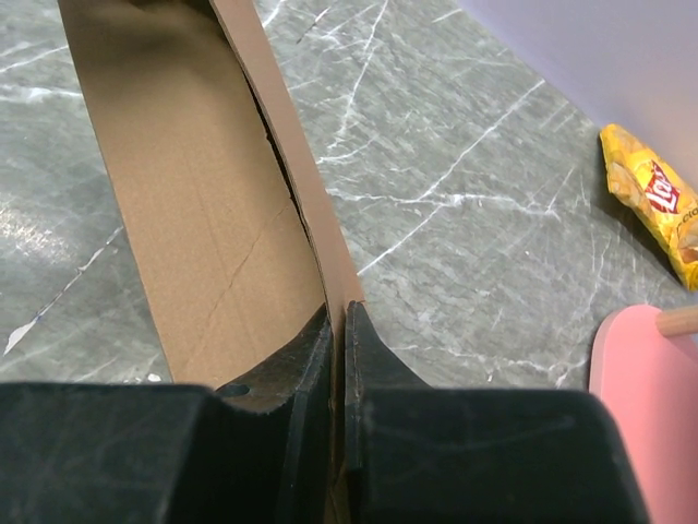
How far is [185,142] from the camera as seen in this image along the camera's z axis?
0.167m

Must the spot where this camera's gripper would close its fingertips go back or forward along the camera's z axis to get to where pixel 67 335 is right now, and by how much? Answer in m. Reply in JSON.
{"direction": "forward", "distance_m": 0.137}

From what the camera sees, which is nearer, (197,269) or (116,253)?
(197,269)

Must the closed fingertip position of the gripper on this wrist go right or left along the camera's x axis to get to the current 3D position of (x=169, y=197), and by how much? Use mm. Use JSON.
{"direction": "left", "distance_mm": 65}

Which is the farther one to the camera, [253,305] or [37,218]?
[37,218]

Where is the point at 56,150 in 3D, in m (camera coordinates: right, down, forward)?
(-0.226, -0.082, 0.319)

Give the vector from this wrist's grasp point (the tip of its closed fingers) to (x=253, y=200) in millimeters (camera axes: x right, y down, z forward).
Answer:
(-35, -41, 17)

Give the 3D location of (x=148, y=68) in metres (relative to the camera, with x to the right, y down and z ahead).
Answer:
(-0.083, -0.077, 0.170)

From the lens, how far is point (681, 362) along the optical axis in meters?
0.480

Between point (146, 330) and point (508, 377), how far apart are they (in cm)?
32.5

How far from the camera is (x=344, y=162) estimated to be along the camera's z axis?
0.418m

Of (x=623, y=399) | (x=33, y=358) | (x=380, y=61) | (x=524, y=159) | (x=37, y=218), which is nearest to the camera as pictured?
(x=33, y=358)

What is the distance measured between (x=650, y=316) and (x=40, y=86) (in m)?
0.631

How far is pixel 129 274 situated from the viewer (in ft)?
1.026

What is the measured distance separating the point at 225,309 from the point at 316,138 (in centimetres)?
29.2

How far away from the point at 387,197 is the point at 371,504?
40.5 centimetres

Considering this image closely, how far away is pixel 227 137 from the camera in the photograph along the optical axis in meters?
0.171

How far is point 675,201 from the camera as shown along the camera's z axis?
54.1 cm

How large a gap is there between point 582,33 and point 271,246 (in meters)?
0.570

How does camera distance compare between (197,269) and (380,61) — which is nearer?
(197,269)

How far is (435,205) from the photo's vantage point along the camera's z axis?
0.446 metres

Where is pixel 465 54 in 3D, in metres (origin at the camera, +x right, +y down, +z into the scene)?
(0.137, -0.261, 0.541)

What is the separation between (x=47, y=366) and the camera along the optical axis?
277 millimetres

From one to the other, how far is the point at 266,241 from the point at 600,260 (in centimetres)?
49.1

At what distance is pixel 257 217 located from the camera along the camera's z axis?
0.165 m

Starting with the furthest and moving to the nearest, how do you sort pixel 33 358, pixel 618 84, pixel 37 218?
1. pixel 618 84
2. pixel 37 218
3. pixel 33 358

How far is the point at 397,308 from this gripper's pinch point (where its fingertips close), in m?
0.248
